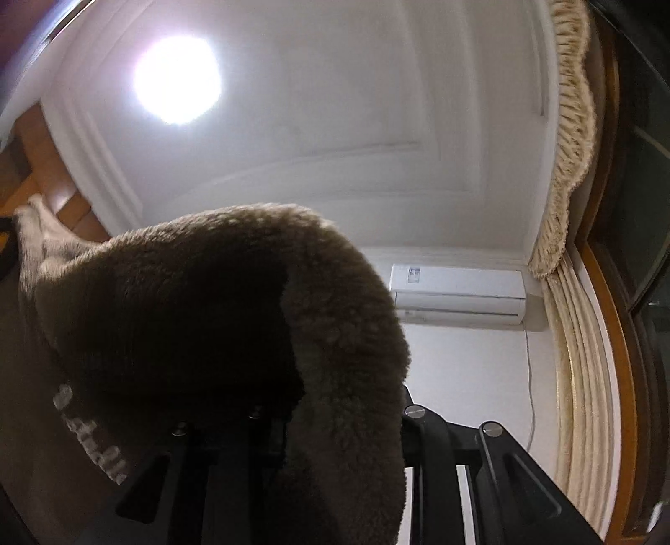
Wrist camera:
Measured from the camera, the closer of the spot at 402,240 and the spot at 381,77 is the spot at 381,77.
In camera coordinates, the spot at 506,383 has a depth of 1.1 m.
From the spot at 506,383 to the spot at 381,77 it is 1.9 m.
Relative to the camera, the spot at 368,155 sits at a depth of 1.6 m.
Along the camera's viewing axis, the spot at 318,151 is 1.7 m out.
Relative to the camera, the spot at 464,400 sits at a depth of 1.1 m.
